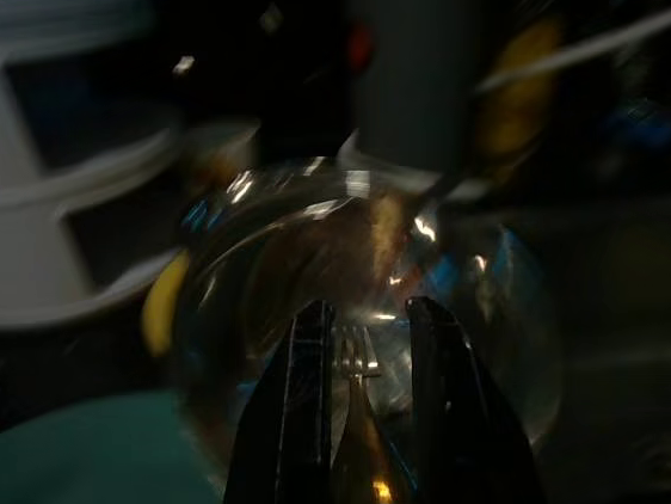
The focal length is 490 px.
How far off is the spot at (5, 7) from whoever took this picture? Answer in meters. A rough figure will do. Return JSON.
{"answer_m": 0.28}
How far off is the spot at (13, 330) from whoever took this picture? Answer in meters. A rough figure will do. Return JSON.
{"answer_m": 0.37}
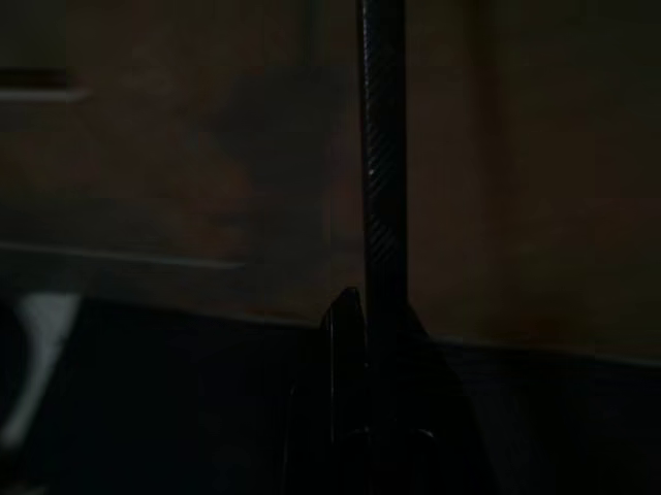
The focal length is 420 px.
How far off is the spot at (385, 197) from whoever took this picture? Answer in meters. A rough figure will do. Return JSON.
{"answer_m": 0.07}
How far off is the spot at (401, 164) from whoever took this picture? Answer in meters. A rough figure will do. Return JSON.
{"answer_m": 0.07}
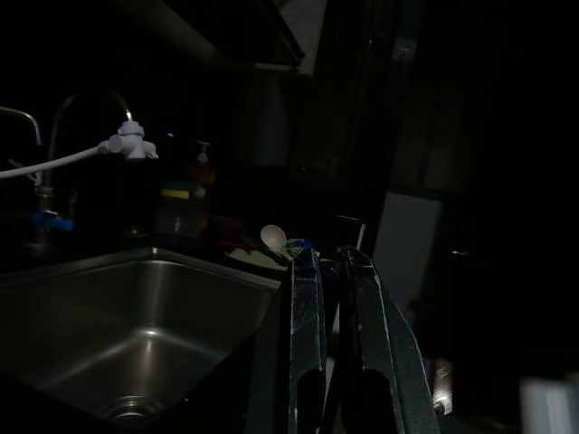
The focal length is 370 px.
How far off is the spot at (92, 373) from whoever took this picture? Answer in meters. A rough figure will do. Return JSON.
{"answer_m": 0.68}
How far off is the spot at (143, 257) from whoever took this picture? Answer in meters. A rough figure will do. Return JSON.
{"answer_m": 0.83}
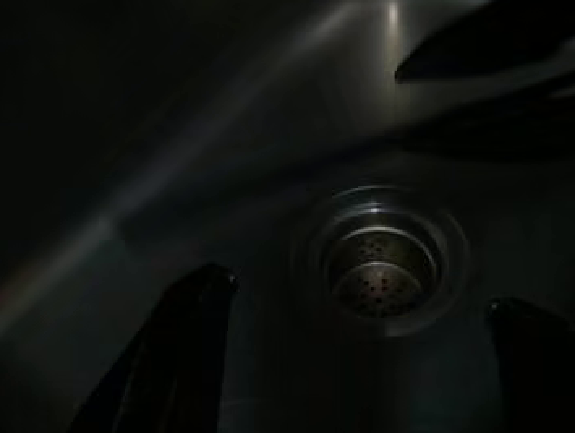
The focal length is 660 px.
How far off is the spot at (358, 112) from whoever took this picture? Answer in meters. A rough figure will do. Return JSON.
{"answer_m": 0.45}
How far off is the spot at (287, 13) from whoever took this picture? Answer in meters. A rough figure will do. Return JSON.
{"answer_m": 0.46}
